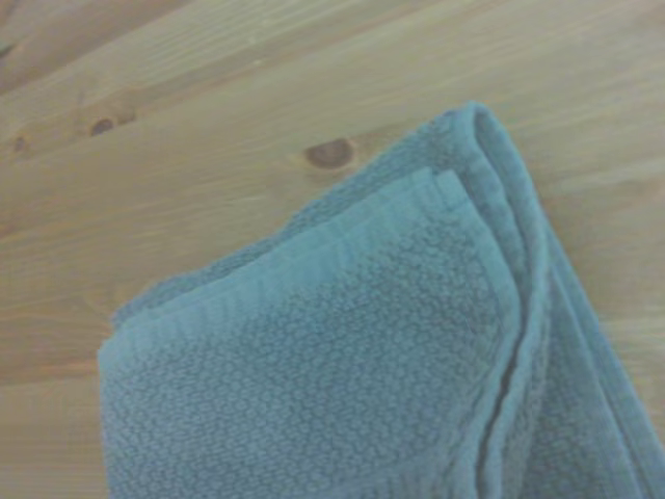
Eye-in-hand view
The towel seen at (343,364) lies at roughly 24 centimetres from the camera.
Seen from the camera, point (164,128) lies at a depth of 34 centimetres.
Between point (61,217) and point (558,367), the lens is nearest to point (558,367).
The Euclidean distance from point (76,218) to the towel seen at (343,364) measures 20 centimetres.
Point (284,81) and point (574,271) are 16 centimetres apart.
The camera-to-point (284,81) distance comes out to 30 centimetres.
